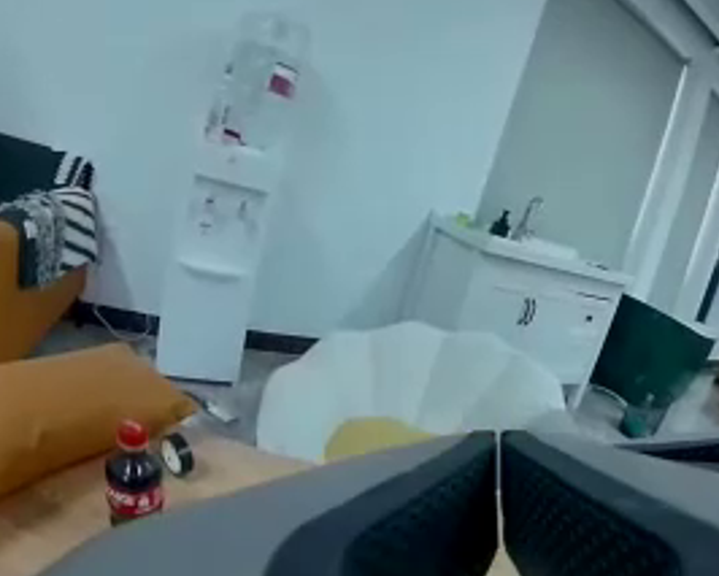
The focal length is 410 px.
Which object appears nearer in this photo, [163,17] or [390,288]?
[163,17]

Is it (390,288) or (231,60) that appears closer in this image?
(231,60)

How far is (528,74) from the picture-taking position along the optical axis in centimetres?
184.1

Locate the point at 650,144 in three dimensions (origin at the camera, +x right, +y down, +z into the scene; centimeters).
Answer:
(198.4, -99.9, 224.7)

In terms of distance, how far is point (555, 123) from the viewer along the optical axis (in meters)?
1.984

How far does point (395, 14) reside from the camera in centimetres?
151.9

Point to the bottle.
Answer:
(133, 471)

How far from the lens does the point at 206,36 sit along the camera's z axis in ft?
4.616

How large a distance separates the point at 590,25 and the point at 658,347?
1955 millimetres

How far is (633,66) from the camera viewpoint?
1995 millimetres

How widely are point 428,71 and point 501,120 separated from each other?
44.7cm

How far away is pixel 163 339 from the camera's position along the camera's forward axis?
1.434 m

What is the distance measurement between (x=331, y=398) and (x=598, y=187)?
83.45 inches

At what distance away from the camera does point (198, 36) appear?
1.398 metres

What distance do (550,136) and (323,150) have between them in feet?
4.201

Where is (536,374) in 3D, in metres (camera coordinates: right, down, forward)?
(0.527, 0.280, 1.172)

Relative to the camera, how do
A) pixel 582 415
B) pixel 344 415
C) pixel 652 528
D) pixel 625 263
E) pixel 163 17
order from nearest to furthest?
1. pixel 652 528
2. pixel 344 415
3. pixel 163 17
4. pixel 582 415
5. pixel 625 263

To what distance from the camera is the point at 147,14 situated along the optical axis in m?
1.325
